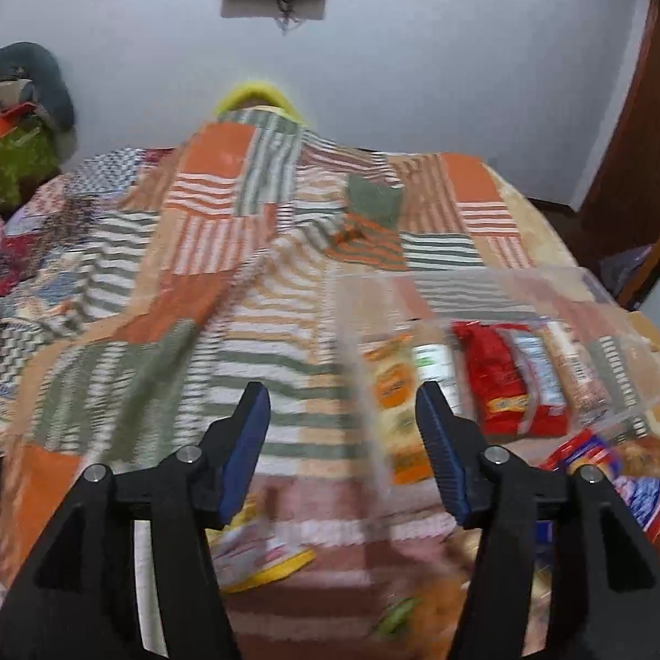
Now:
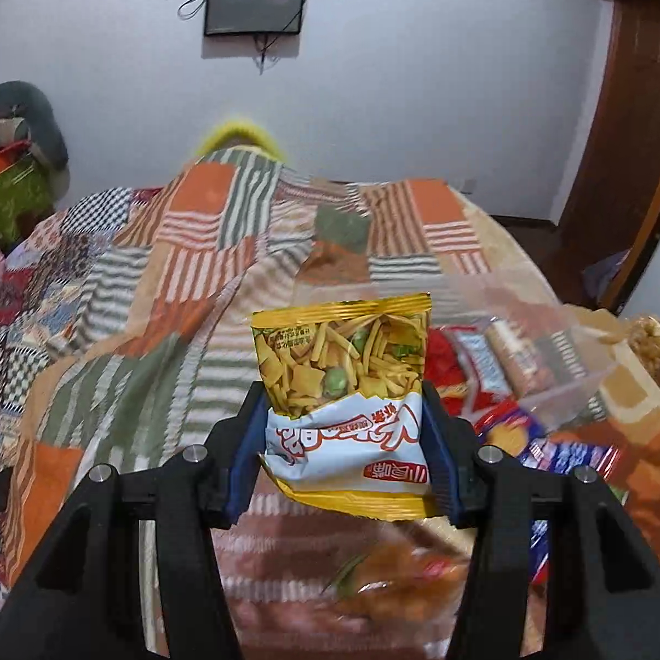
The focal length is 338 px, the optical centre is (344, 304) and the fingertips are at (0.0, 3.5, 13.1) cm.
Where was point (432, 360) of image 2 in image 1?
[487, 365]
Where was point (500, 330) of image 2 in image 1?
[554, 332]
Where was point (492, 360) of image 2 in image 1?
[549, 368]
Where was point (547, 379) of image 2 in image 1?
[601, 391]
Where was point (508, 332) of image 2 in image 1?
[562, 335]
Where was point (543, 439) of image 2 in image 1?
[624, 477]
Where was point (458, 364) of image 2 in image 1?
[517, 372]
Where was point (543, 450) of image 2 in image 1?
[624, 488]
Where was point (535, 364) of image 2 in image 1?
[589, 374]
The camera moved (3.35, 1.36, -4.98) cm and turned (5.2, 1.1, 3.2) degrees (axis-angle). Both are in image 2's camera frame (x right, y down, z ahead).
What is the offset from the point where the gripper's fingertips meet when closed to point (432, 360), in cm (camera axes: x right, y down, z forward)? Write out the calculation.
Same point in image 1: (487, 365)
Lens distortion: too large to triangulate
Estimated depth ≈ 28.4 cm
Right of the camera ≈ 7.7 cm
Down from the camera ≈ 4.9 cm
From the fingertips = (right, down, depth) - fingertips = (7.7, 4.9, 28.4) - (0.0, 3.5, 13.1) = (7.7, 1.4, 15.3) cm
If I closed now, would that point be between the fingertips? no
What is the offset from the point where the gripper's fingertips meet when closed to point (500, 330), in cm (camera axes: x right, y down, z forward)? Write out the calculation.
Same point in image 1: (554, 332)
Lens distortion: too large to triangulate
Estimated depth ≈ 32.9 cm
Right of the camera ≈ 16.4 cm
Down from the camera ≈ 2.8 cm
From the fingertips = (right, down, depth) - fingertips = (16.4, 2.8, 32.9) - (0.0, 3.5, 13.1) = (16.4, -0.7, 19.8) cm
If I closed now, would that point be between the fingertips? no
